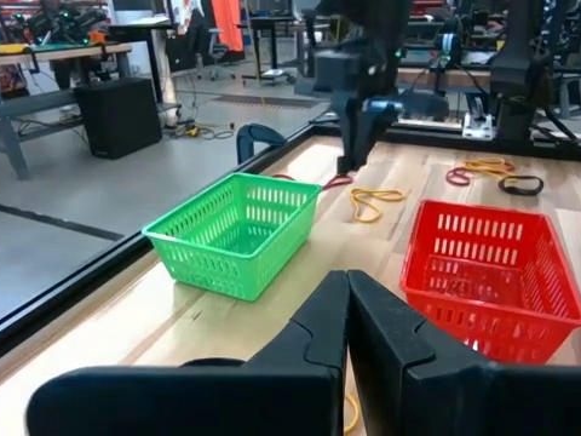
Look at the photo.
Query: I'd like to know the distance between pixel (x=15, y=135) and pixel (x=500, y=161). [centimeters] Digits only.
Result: 334.2
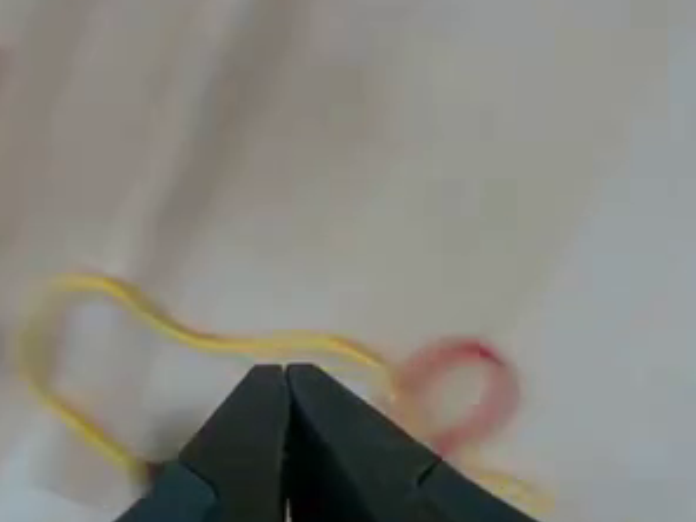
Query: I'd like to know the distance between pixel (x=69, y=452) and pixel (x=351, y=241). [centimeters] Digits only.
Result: 8.8
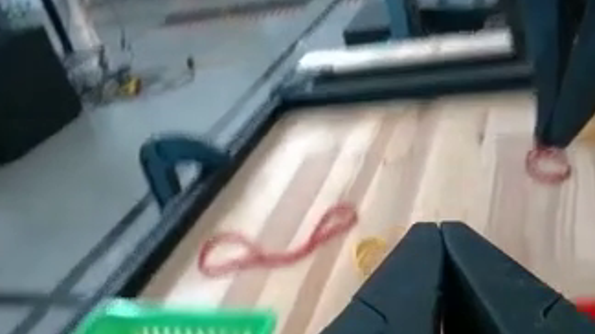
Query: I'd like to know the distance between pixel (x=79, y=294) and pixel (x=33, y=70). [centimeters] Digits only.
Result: 183.6
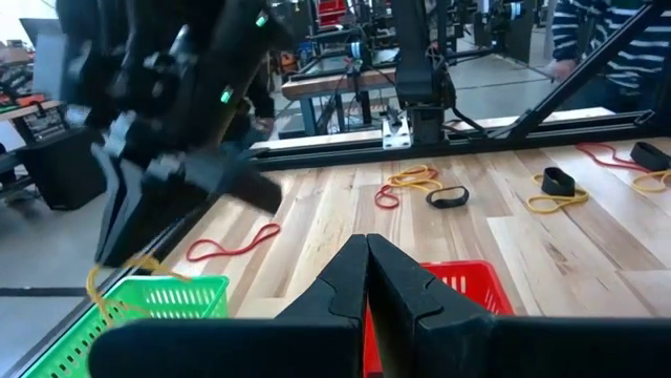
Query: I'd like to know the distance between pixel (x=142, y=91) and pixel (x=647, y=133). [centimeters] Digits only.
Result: 69.3
